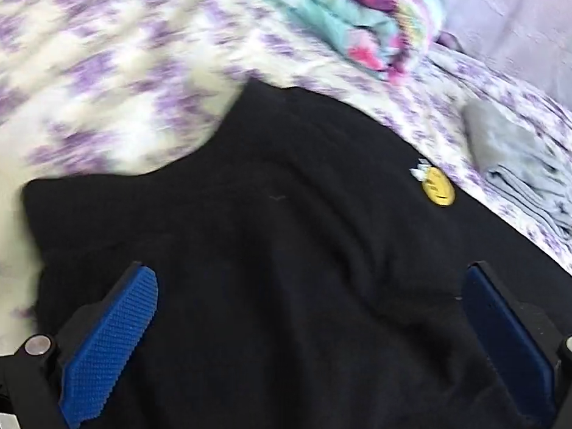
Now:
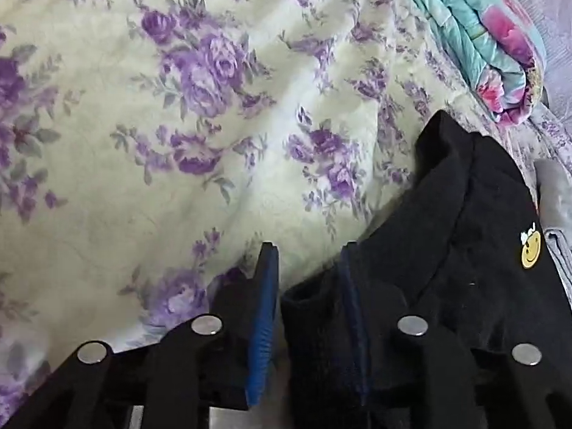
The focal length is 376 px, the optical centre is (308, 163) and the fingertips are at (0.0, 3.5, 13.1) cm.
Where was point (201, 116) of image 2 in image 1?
out of view
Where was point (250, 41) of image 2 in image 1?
[12, 81]
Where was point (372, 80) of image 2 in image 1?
[156, 75]
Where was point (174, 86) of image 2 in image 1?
out of view
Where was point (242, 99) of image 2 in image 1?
out of view
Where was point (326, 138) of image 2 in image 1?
[75, 138]
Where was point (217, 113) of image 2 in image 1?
out of view
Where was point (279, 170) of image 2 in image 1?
[12, 175]
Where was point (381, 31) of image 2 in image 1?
[183, 30]
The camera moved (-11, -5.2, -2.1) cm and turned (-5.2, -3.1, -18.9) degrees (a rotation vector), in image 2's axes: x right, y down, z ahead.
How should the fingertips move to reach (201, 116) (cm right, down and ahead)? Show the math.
Match in image 1: out of view, so can't triangulate
Estimated depth ≈ 14.6 cm
Right of the camera ≈ -4.3 cm
Down from the camera ≈ -1.9 cm
From the fingertips = (right, down, depth) - fingertips = (-4.3, -1.9, 14.6) - (0.0, 3.5, 13.1) = (-4.3, -5.4, 1.5) cm
Between the fingers? no
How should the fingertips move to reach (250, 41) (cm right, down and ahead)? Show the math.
Match in image 1: (12, 81)
Lens distortion: too large to triangulate
Estimated depth ≈ 18.7 cm
Right of the camera ≈ -3.0 cm
Down from the camera ≈ -6.3 cm
From the fingertips = (right, down, depth) - fingertips = (-3.0, -6.3, 18.7) - (0.0, 3.5, 13.1) = (-3.0, -9.8, 5.6) cm
Between the fingers? no
